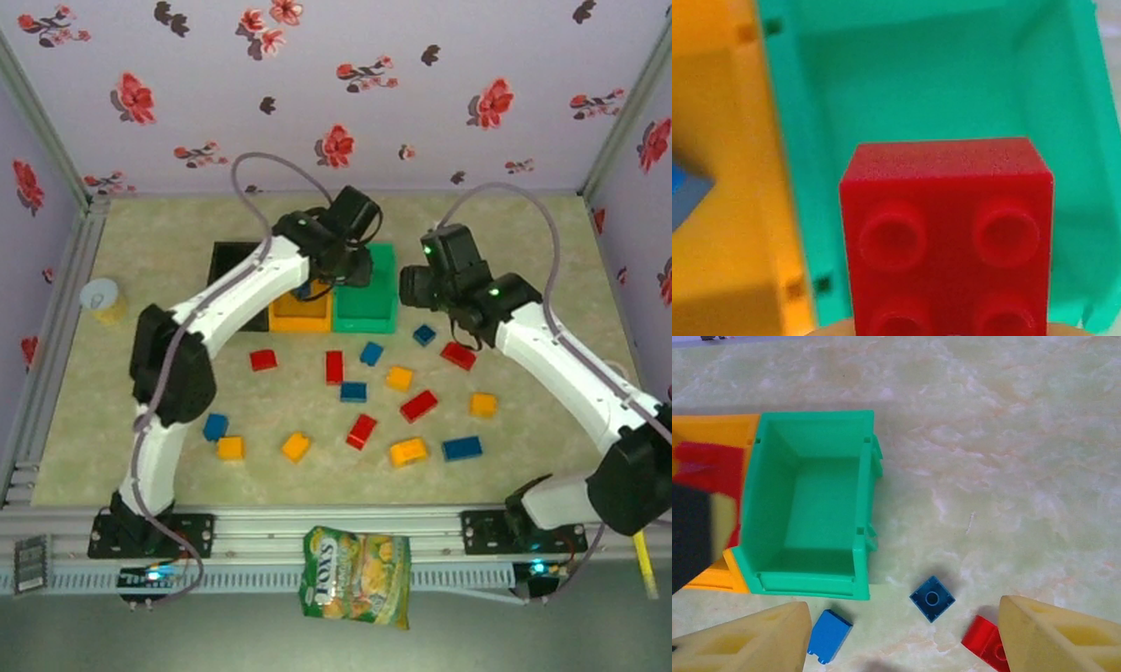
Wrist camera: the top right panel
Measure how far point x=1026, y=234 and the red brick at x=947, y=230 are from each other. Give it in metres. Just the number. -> 0.011
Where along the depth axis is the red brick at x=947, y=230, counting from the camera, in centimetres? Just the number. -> 6.9
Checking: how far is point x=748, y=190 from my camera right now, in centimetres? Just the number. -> 24.1
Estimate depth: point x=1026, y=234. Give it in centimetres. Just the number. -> 6.7
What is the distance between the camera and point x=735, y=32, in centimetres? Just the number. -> 17.0
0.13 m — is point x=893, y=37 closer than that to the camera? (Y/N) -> N
